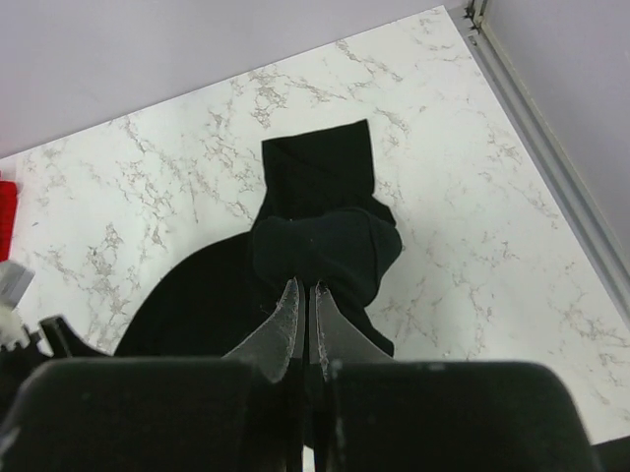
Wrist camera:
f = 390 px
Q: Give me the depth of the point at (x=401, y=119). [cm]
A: I'd estimate 62.0 centimetres.
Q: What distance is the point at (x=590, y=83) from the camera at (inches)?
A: The depth is 19.6 inches.
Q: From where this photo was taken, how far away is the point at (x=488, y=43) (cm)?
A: I'd estimate 66.4 centimetres.
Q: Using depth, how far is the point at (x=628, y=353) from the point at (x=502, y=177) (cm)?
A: About 26.8 centimetres.
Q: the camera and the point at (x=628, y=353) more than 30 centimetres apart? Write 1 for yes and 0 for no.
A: 1
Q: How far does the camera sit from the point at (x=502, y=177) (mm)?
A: Maybe 558 millimetres.
